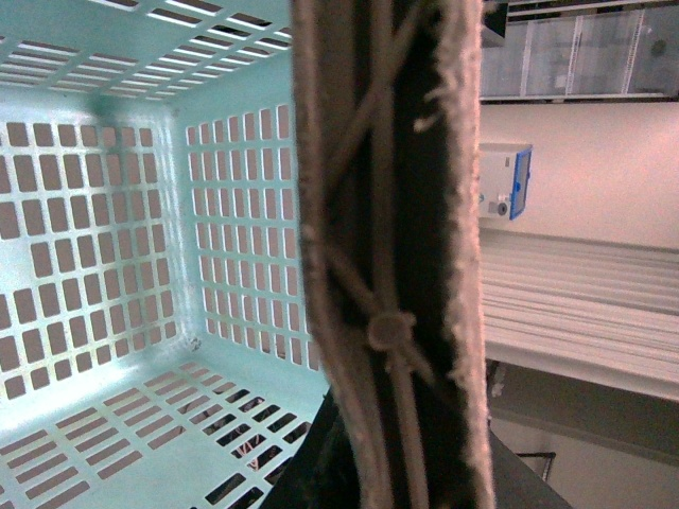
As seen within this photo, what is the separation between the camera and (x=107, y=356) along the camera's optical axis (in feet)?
1.00

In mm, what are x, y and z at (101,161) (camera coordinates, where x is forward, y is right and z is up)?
(282, -159, 66)

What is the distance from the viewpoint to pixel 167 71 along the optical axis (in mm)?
241

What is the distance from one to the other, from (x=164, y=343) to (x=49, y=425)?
9.3 cm

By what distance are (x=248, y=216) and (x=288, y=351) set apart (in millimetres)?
99

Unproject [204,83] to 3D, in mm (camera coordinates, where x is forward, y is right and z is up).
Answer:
(273, -87, 114)

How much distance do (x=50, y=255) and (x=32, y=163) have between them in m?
0.06

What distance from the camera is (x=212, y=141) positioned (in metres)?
0.30

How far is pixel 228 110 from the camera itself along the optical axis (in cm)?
27.6

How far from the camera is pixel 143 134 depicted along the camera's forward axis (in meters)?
0.30

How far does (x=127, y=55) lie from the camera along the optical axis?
0.21 metres

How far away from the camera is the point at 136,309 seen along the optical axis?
1.046 feet

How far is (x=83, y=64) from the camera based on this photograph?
0.701 ft

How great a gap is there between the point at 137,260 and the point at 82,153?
83 mm

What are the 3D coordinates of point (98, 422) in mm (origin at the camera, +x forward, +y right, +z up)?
(280, -161, -109)

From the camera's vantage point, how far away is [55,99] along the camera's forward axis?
0.25 meters

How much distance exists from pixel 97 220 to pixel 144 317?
0.273 feet

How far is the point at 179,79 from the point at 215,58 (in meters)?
0.04
